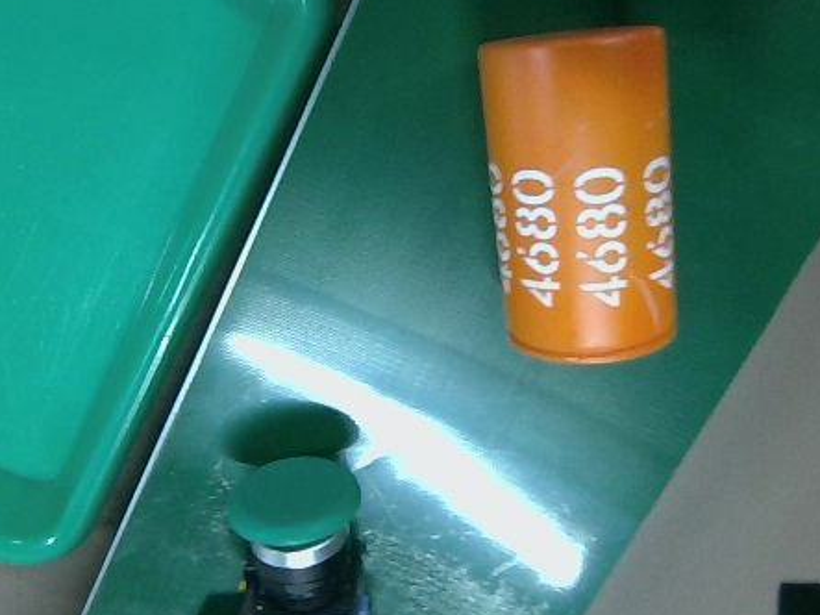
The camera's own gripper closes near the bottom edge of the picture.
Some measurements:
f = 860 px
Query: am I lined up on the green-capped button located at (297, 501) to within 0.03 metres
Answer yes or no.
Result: No
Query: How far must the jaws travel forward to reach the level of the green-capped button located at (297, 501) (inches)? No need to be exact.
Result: 4
